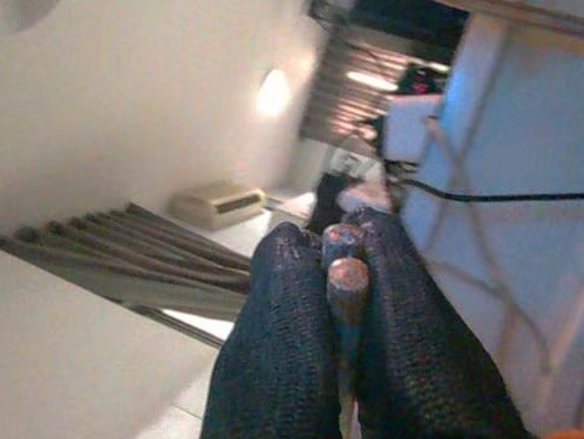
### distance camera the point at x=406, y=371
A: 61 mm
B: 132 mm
A

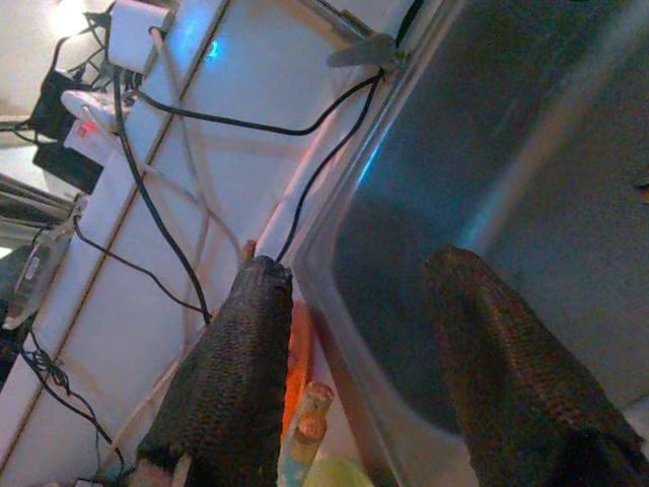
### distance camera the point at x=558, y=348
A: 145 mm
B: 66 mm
B

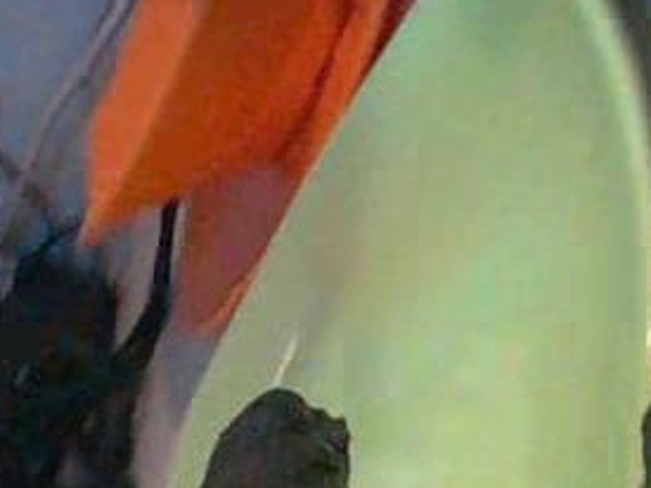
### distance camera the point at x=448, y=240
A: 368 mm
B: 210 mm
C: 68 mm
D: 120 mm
B

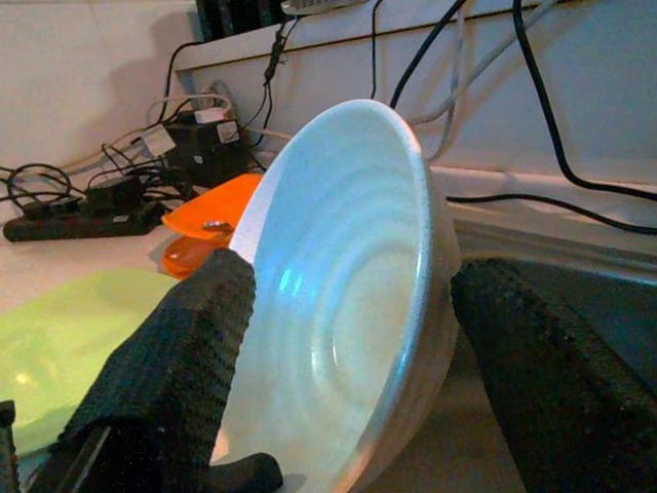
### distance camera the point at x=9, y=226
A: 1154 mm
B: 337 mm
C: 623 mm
C

